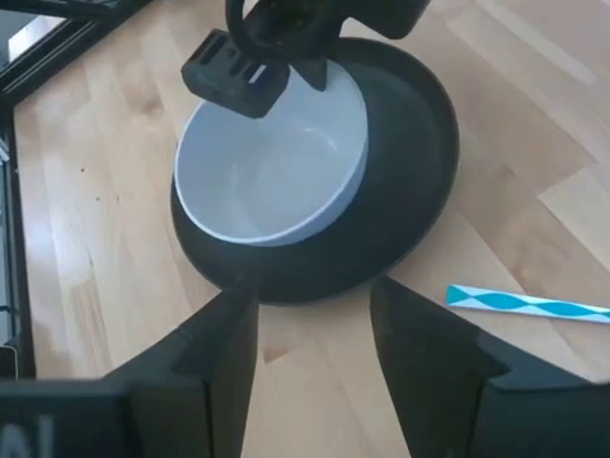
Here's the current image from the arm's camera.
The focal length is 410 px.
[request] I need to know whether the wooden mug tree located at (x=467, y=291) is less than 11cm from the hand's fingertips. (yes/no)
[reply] not in frame
[request] Is the thin blue-and-white patterned strip located at (x=564, y=307) less than 10cm from the gripper's fingertips? (yes/no)
[reply] no
[request] Measure how far the plate located at (x=411, y=166) is from the gripper's fingertips. Use centimeters.
[reply] 24.6
